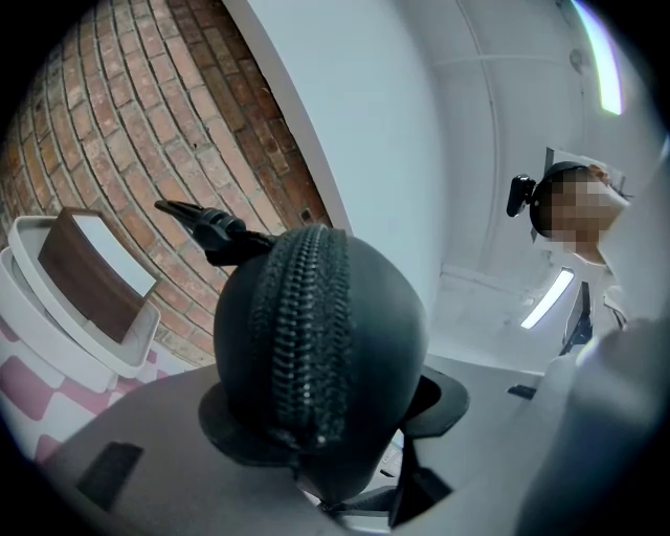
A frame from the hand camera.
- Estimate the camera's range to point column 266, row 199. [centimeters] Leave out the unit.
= 42.1
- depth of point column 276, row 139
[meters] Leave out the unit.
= 0.374
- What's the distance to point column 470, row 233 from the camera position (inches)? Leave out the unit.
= 53.2
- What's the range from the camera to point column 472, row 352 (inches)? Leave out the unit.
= 76.7
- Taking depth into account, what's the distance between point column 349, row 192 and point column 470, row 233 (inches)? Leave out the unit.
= 65.9
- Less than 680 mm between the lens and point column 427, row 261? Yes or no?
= No
